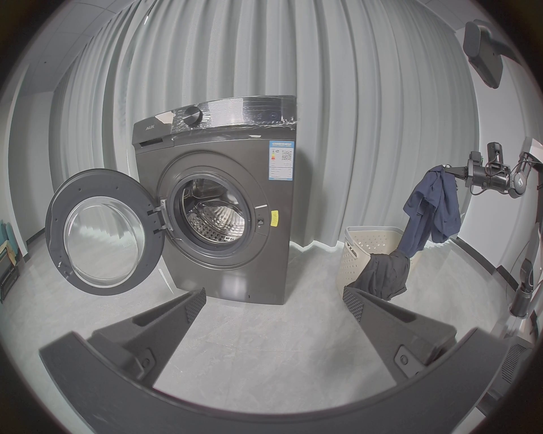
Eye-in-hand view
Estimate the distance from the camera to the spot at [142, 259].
around 0.439 m

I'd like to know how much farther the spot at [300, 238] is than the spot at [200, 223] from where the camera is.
around 0.423 m

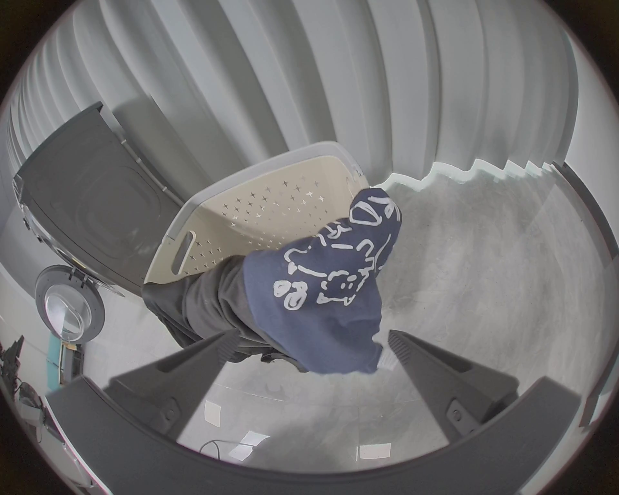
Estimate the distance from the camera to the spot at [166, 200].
around 0.526 m

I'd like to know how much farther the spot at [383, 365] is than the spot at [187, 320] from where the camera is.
around 0.141 m

